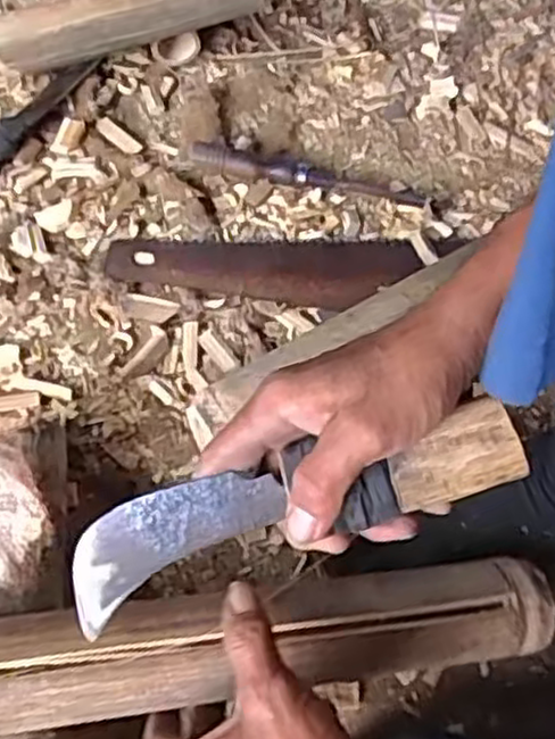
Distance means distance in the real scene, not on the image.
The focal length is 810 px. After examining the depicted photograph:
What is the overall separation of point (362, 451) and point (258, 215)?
0.38m

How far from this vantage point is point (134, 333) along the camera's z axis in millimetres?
651

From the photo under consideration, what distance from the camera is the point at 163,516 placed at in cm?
42.3

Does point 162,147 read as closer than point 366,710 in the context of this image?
No

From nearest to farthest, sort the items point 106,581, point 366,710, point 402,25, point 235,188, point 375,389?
point 375,389 < point 106,581 < point 366,710 < point 235,188 < point 402,25

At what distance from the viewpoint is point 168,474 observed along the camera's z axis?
1.991ft

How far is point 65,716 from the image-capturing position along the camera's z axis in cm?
45.5

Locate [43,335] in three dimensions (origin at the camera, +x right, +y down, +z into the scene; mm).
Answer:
(-185, -27, 647)

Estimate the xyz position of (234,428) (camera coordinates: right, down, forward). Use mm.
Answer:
(-21, 28, 410)

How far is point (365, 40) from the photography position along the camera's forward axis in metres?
0.81

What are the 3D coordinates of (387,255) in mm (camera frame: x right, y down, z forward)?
(95, -99, 695)

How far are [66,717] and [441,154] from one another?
1.851 ft

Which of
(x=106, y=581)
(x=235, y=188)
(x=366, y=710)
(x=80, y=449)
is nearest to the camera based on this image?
(x=106, y=581)

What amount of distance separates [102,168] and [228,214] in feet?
0.41

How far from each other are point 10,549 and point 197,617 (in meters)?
0.12

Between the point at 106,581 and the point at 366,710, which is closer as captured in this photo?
the point at 106,581

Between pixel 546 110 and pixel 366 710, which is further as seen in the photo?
pixel 546 110

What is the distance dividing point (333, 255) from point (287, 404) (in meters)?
0.32

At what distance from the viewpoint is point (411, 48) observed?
81.9 centimetres

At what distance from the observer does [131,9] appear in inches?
27.46

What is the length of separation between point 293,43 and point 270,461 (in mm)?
547

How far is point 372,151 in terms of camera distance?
0.76m

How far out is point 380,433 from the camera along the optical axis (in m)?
0.37
